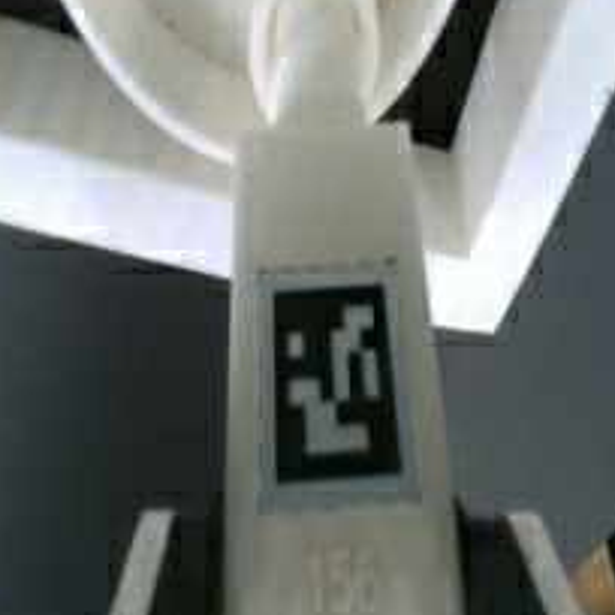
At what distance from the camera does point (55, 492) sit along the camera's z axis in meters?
0.273

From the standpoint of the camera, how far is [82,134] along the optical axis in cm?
13.3

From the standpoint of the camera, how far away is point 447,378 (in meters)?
0.226

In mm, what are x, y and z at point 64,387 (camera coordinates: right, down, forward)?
(-116, 21, 229)

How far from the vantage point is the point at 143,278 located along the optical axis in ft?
0.644

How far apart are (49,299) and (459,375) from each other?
183 millimetres

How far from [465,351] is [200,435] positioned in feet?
0.438

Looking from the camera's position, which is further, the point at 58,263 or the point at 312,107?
the point at 58,263

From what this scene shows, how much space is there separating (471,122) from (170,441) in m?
0.174

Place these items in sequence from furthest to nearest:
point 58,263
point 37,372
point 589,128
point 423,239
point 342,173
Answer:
point 37,372 > point 58,263 > point 423,239 > point 589,128 > point 342,173

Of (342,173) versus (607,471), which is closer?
(342,173)

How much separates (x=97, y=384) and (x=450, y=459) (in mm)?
181

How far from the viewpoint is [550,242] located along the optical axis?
187 mm

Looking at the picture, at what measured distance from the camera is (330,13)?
0.096 meters

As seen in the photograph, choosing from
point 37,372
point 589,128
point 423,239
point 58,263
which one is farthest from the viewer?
point 37,372

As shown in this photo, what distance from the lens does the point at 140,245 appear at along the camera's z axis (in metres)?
0.144

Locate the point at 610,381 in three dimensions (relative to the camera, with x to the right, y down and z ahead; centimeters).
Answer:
(14.3, 2.0, 22.7)

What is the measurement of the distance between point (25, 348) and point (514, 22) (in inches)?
8.28

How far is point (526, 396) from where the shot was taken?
232 mm

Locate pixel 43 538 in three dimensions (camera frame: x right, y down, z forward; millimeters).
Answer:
(-163, 80, 297)

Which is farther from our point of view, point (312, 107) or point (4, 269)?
point (4, 269)

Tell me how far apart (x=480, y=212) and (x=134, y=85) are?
0.333 ft

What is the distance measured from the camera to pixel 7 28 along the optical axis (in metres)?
0.143
